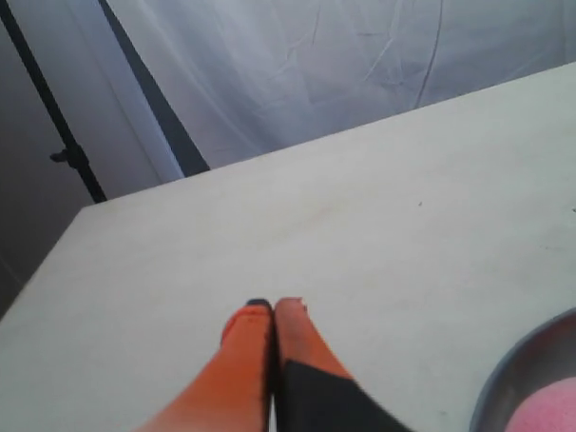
- Where would the plate at pixel (497, 401) land, bottom or top, once the image is given a quarter-turn counterclockwise?
- Top.
- With a left-right mirroring error, which side of the gripper would the fuzzy-looking pink ball at pixel (549, 431) show up on in the camera image, left or right?
- Left.
- If one sentence says the plate at pixel (497, 401) is not left of centre and another says the plate at pixel (497, 401) is not right of centre, which sentence is correct, the first or the second?
- The first.
